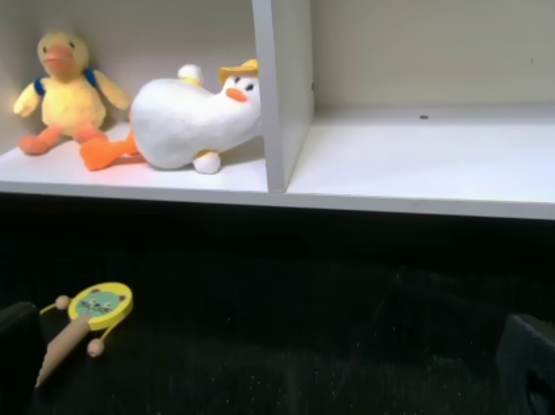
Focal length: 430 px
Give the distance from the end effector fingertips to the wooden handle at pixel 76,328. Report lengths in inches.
10.3 in.
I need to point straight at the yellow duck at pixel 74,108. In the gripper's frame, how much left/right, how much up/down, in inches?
Left 7.4 in, then down 2.8 in.
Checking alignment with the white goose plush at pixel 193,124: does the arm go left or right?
Left.
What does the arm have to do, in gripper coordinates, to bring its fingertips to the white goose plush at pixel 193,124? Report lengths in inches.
Left 1.9 in, then down 1.9 in, then forward 9.8 in.
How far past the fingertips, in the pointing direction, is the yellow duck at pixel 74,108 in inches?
14.0 in.
